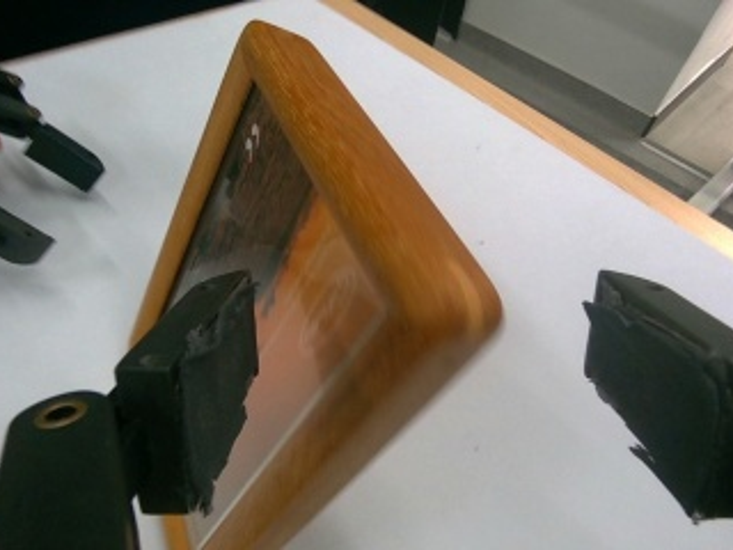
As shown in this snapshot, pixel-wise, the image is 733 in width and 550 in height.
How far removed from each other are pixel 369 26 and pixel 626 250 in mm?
329

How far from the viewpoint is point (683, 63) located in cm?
144.1

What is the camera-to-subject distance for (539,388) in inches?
10.21

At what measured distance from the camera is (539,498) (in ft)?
0.736

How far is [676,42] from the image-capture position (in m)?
1.425

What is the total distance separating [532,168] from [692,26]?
1430 millimetres

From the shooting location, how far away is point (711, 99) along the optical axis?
73.25 inches

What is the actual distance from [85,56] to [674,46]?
5.309 ft

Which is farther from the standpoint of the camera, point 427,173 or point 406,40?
point 406,40

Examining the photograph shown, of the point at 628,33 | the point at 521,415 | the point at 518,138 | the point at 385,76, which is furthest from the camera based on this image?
the point at 628,33

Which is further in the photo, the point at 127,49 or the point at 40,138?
the point at 127,49

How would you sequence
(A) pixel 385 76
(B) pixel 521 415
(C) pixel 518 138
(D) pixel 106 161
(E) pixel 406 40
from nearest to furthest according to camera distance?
(B) pixel 521 415, (D) pixel 106 161, (C) pixel 518 138, (A) pixel 385 76, (E) pixel 406 40

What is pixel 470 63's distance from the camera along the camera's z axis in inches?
70.62

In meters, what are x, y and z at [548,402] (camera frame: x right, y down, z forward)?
(0.094, 0.066, 0.255)

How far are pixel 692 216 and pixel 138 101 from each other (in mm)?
430

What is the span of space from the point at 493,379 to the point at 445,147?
0.631 ft

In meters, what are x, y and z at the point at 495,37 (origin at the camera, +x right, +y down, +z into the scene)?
(0.472, -0.863, 1.791)

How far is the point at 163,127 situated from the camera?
0.359m

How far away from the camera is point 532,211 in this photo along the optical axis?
1.125 ft

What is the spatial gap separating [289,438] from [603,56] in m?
1.818

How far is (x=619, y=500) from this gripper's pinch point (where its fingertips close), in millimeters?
184

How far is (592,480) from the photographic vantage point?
0.232m

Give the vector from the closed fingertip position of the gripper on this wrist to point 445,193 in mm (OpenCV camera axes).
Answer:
(44, -63, 234)

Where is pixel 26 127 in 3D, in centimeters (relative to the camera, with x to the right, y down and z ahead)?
(-18.9, -8.2, 28.0)

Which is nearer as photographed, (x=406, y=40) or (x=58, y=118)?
(x=58, y=118)

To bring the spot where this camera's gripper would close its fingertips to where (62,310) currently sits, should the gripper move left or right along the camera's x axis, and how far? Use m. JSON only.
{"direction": "left", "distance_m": 0.170}

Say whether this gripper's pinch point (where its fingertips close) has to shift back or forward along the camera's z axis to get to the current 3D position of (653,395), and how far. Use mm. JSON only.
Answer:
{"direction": "back", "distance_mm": 33}
